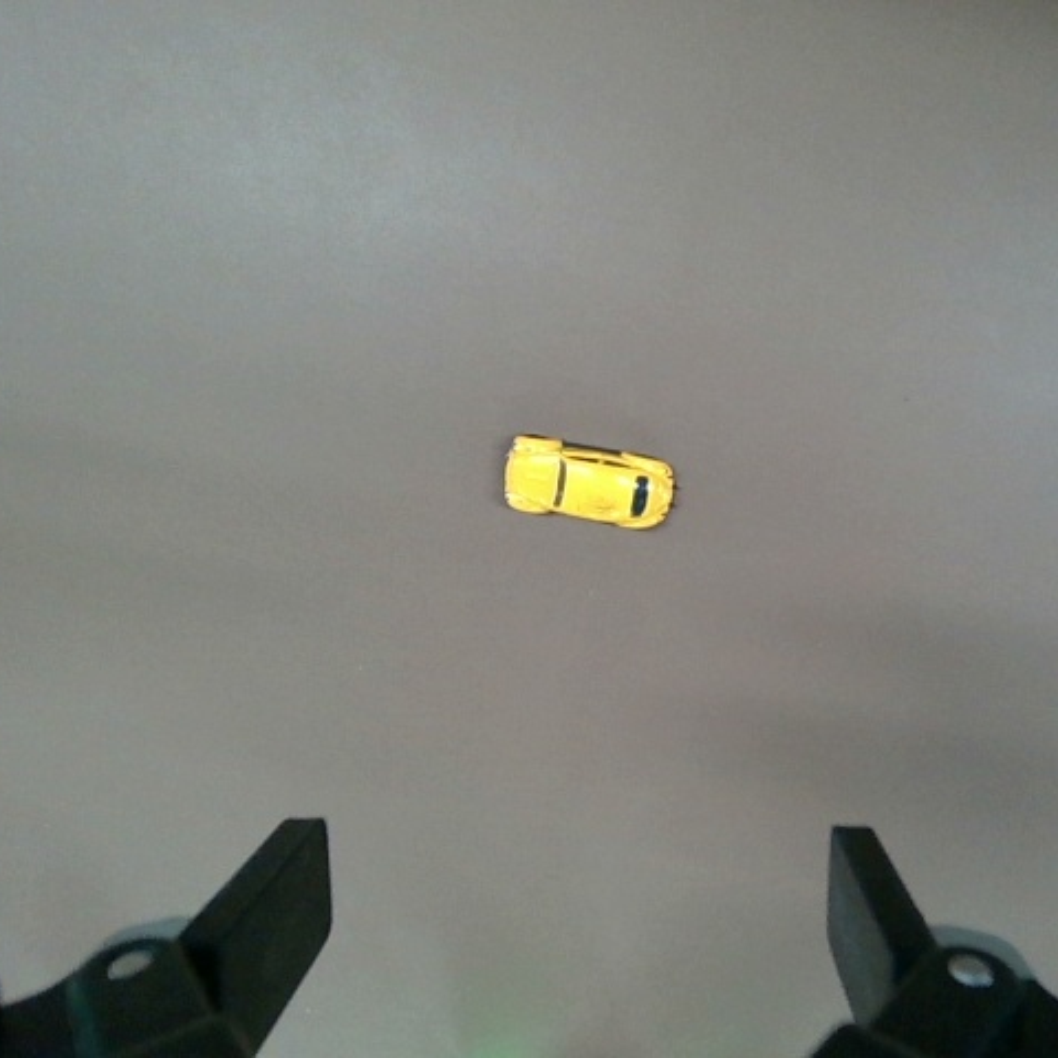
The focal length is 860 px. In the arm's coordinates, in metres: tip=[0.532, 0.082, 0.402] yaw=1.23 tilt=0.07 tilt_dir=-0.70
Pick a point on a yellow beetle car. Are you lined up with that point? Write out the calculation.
Yellow beetle car: at (609, 486)
Going straight down, the gripper lands at: (633, 520)
Gap right in the image ≈ -0.014 m
Gap up in the image ≈ 0.022 m
Image right, in the arm's axes = (cos(yaw), sin(yaw)) = (cos(1.23), sin(1.23)) = (0.334, 0.942)
Image up, in the arm's axes = (-sin(yaw), cos(yaw)) = (-0.942, 0.334)
Move = gap right × image right + gap up × image up = -0.014 × (0.334, 0.942) + 0.022 × (-0.942, 0.334) = (-0.025, -0.006) m
New position = tip + move = (0.532, 0.082) + (-0.025, -0.006) = (0.507, 0.076) m
Length of the move = √((-0.025)² + (-0.006)²) = 0.026 m
Lined up (within 0.02 m)? 0.026 ≥ 0.02, so no
